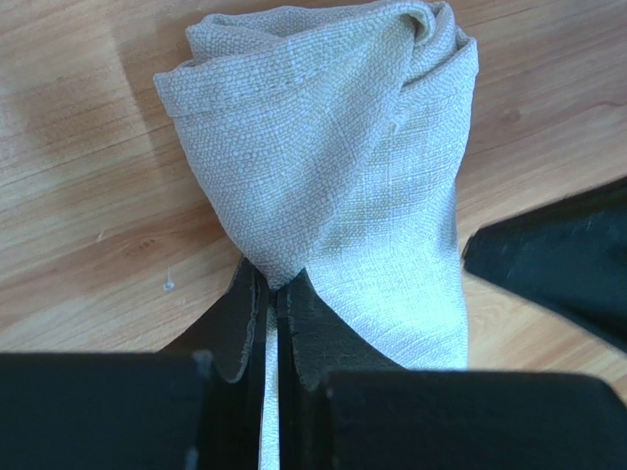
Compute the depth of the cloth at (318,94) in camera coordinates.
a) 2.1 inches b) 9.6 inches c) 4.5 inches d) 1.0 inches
c) 4.5 inches
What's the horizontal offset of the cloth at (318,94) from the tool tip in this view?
Right: 0.4 inches.
